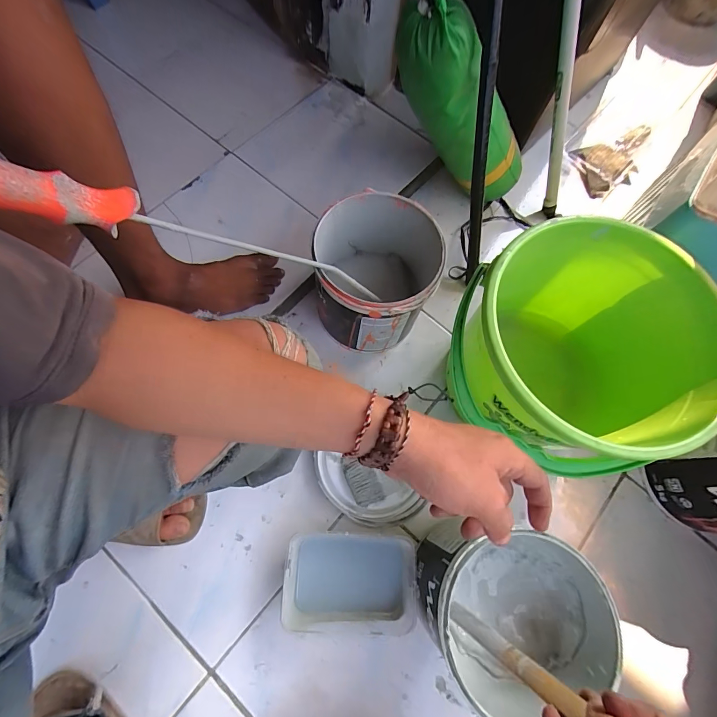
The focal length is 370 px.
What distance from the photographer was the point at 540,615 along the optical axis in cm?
43.9

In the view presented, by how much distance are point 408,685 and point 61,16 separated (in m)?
0.80

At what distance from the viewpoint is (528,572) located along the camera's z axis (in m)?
0.45

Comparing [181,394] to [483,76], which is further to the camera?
[483,76]

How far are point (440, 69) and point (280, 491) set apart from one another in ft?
2.10

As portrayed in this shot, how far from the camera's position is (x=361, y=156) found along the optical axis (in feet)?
2.72

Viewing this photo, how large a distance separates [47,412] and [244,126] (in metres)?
0.99

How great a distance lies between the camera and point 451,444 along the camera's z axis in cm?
22.4

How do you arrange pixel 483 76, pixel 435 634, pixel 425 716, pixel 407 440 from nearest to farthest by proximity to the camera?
pixel 407 440, pixel 435 634, pixel 425 716, pixel 483 76

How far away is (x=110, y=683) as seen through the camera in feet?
1.55

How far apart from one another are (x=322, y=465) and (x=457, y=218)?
0.56 meters

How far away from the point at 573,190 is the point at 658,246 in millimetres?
497

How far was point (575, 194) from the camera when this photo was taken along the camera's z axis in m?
0.85

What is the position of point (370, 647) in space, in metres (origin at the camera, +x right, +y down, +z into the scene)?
(0.017, 0.392, 0.503)

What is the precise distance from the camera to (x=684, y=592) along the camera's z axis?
22.39 inches

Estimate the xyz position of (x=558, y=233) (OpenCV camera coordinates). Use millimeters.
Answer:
(245, -154, 455)

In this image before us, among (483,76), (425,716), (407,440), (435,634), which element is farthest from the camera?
(483,76)

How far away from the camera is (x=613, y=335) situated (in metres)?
0.58

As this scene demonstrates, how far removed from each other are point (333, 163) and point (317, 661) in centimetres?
93.2

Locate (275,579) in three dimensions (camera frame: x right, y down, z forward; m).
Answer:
(-0.116, 0.310, 0.520)

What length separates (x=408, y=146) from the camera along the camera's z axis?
777 millimetres

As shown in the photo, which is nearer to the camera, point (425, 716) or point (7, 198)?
point (7, 198)

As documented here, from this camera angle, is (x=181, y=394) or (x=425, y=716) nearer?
(x=181, y=394)
